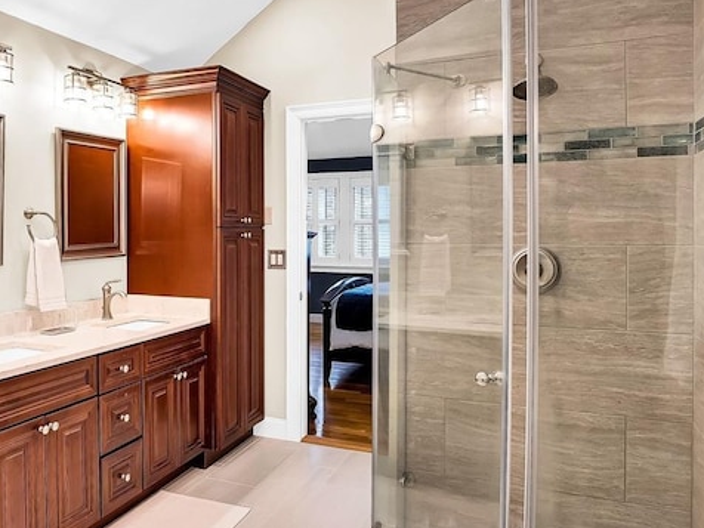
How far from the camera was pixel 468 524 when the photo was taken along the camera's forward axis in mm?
1870

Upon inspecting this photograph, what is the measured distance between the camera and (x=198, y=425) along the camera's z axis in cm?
309

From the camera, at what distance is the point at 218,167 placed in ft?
10.3

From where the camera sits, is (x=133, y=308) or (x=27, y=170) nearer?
(x=27, y=170)

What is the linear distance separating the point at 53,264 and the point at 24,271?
13 centimetres

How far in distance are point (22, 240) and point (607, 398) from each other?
2666 millimetres

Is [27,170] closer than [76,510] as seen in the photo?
No

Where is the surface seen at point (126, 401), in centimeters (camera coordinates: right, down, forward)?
(-105, 64, 254)

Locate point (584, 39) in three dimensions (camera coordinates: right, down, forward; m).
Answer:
(0.80, -0.77, 1.95)

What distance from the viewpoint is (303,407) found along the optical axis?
11.9 feet

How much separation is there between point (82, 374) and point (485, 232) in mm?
1730

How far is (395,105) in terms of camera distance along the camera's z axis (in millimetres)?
2123

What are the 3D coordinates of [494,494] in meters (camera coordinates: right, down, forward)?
(0.45, 0.73, 1.75)

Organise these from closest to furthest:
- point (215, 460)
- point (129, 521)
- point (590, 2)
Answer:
point (590, 2), point (129, 521), point (215, 460)

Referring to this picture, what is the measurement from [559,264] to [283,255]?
79.5 inches

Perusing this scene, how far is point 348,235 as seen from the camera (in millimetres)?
7779

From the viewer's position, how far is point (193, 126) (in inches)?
126

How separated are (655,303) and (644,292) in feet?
0.18

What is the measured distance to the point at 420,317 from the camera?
2.08 meters

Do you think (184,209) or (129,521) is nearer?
(129,521)

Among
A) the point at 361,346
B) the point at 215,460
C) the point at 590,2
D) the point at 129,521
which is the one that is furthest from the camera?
the point at 361,346

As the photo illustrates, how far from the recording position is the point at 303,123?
361cm

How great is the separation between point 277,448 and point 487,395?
202cm
